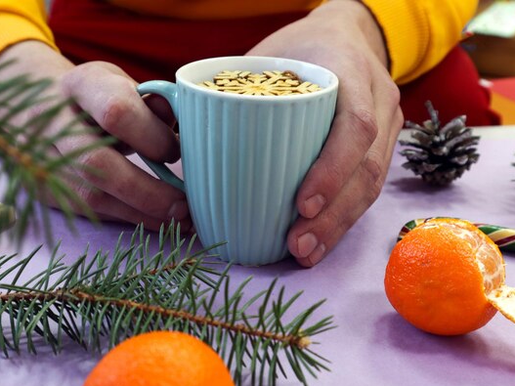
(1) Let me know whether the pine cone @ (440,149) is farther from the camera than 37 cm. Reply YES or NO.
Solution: YES
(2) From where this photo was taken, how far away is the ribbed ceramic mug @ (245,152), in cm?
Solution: 47.4
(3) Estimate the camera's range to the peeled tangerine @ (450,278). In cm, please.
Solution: 43.8
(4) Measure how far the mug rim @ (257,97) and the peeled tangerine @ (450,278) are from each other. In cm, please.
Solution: 13.2
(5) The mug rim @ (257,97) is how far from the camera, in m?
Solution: 0.460
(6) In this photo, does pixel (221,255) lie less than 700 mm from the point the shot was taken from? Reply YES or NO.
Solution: YES
